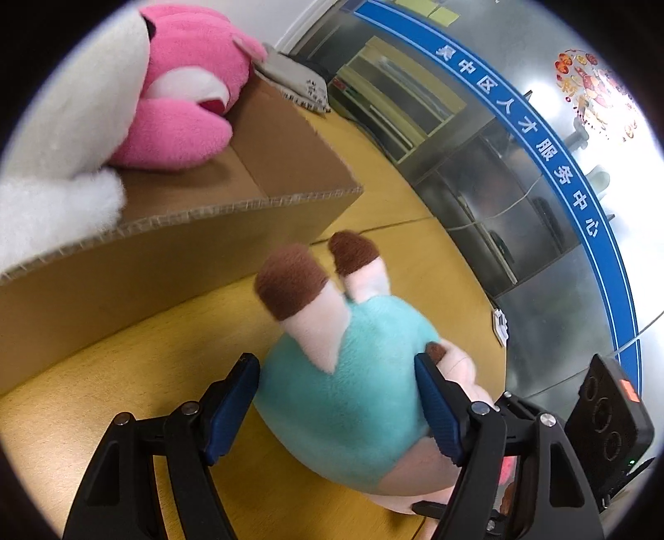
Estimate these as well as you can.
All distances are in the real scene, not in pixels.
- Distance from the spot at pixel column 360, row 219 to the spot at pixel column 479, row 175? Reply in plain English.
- The estimated distance from the spot at pixel column 360, row 219 to the spot at pixel column 479, row 175 is 18.0 inches.
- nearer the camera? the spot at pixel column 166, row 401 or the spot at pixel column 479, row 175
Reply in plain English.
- Of the two, the spot at pixel column 166, row 401 and the spot at pixel column 479, row 175, the one nearest the camera is the spot at pixel column 166, row 401.
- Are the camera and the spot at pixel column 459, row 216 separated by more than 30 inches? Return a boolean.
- False
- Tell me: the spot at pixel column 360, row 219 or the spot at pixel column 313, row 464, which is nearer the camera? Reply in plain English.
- Between the spot at pixel column 360, row 219 and the spot at pixel column 313, row 464, the one closer to the camera is the spot at pixel column 313, row 464.
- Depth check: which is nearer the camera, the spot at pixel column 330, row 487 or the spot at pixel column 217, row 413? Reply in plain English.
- Out of the spot at pixel column 330, row 487 and the spot at pixel column 217, row 413, closest to the camera is the spot at pixel column 217, row 413.
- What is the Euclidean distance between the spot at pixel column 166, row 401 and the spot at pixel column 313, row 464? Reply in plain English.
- The distance of the spot at pixel column 166, row 401 from the spot at pixel column 313, row 464 is about 3.2 inches.
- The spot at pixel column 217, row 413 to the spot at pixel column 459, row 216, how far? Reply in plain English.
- Between the spot at pixel column 217, row 413 and the spot at pixel column 459, row 216, the distance is 27.6 inches.
